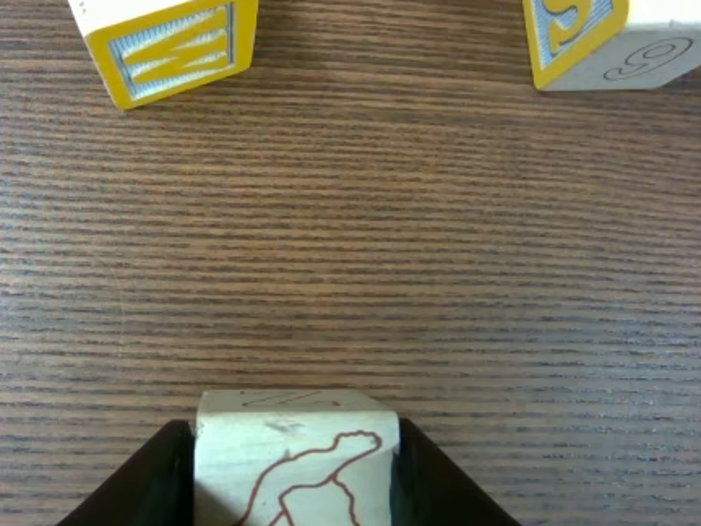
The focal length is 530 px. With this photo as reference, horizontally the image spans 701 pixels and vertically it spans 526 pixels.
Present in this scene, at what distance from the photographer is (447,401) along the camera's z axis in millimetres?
113

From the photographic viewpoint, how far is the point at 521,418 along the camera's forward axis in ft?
0.38

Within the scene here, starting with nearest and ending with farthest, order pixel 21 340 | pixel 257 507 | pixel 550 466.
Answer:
pixel 257 507, pixel 21 340, pixel 550 466

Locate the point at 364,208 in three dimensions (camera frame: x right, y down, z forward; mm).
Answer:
(3, -12, 114)

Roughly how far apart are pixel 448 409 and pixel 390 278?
3.0cm

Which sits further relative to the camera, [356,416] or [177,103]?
[177,103]

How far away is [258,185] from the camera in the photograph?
110mm

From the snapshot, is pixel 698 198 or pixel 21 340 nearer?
pixel 21 340

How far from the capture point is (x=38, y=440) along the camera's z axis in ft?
0.31

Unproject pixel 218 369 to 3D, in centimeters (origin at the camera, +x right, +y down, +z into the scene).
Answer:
(-2.7, 2.1, 10.3)

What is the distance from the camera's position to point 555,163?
125mm

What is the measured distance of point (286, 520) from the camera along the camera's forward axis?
76 millimetres

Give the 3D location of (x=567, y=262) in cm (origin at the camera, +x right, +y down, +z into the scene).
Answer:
(4.8, 0.0, 12.3)

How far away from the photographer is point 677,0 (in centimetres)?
10.0

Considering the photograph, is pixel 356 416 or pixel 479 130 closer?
pixel 356 416

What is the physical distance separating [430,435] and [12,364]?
0.278 ft

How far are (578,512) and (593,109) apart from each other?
0.295 ft

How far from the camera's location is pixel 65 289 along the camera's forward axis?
99mm

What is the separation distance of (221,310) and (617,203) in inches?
3.65

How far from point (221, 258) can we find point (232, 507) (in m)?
0.05

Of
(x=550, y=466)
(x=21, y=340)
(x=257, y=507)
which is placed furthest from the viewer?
(x=550, y=466)

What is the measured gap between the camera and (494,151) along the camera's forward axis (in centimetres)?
12.2
